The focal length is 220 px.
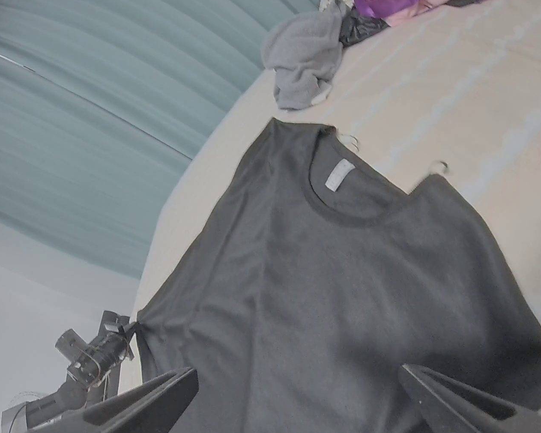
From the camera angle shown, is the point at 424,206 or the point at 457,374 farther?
the point at 424,206

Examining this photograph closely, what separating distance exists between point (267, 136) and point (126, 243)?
2224mm

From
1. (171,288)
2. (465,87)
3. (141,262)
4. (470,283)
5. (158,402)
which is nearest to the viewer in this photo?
(158,402)

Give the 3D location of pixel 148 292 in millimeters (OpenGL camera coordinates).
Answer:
(-445, -253, -715)

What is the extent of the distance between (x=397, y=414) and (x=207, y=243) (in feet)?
1.247

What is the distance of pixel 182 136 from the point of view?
152.6 cm

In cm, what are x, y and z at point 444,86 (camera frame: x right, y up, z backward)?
(16.0, 13.4, -16.5)

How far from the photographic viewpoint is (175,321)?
1.209ft

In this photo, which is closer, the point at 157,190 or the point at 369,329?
the point at 369,329

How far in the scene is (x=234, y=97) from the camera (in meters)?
1.423

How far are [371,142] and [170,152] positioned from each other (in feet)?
5.423

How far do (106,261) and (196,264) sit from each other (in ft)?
7.937

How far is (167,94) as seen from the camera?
1.336 meters

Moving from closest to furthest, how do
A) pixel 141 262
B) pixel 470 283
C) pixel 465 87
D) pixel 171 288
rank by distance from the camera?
pixel 470 283 → pixel 465 87 → pixel 171 288 → pixel 141 262

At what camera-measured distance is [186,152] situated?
5.263ft

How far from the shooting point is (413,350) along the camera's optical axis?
0.300 ft

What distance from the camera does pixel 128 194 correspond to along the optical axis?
1712 mm

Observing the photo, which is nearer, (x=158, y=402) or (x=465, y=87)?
(x=158, y=402)

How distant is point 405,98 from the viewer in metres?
0.199

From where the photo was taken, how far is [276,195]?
0.273m

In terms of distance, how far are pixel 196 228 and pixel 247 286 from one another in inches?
12.62

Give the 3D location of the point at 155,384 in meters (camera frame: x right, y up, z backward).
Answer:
(-0.046, -0.060, -0.064)

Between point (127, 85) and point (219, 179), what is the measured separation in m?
1.311
